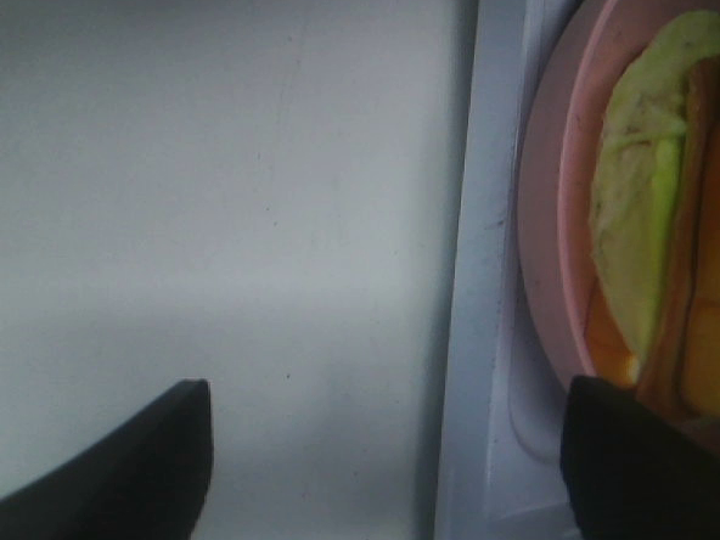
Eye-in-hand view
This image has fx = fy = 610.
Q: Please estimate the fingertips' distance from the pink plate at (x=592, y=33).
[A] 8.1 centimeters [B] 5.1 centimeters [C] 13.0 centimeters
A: C
